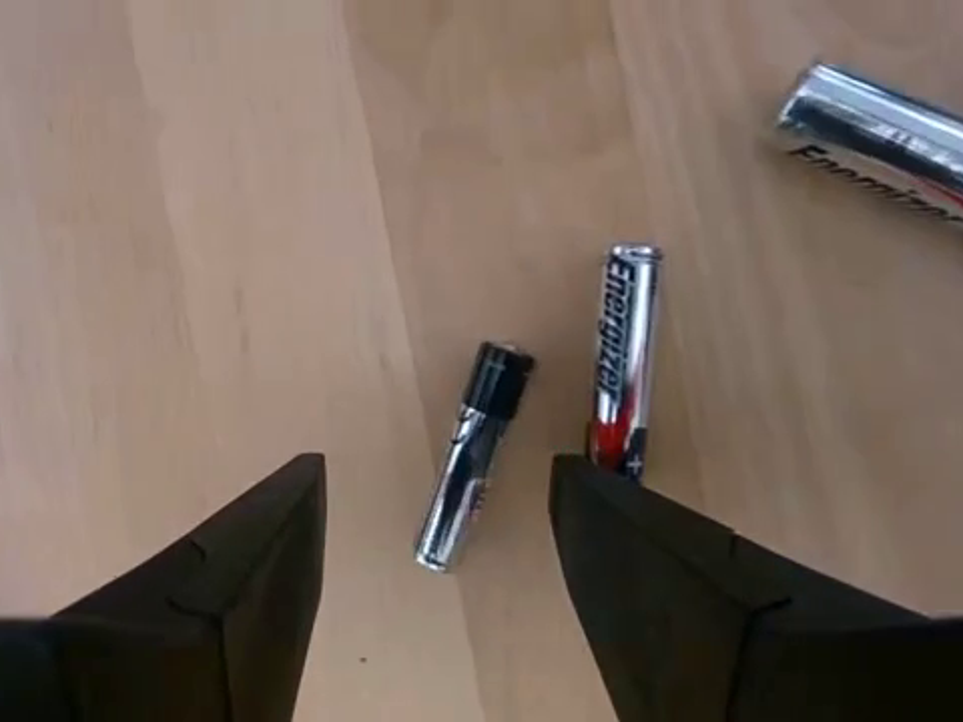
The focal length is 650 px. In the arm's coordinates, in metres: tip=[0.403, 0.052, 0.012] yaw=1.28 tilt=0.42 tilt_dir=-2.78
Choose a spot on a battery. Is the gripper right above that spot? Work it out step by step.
Battery: pixel (935, 161)
Spot straight below the gripper: (464, 472)
Gap right in the picture ≈ 0.071 m
Gap up in the picture ≈ 0.049 m
Picture right, in the arm's axes = (cos(yaw), sin(yaw)) = (cos(1.28), sin(1.28)) = (0.287, 0.958)
Picture up, in the arm's axes = (-sin(yaw), cos(yaw)) = (-0.958, 0.287)
Move = gap right * picture right + gap up * picture up = 0.071 * (0.287, 0.958) + 0.049 * (-0.958, 0.287) = (-0.027, 0.082) m
Target = tip + move = (0.403, 0.052) + (-0.027, 0.082) = (0.376, 0.134) m
Length of the move = sqrt((-0.027)^2 + 0.082^2) = 0.086 m
Lined up (within 0.02 m)? 0.086 >= 0.02, so no
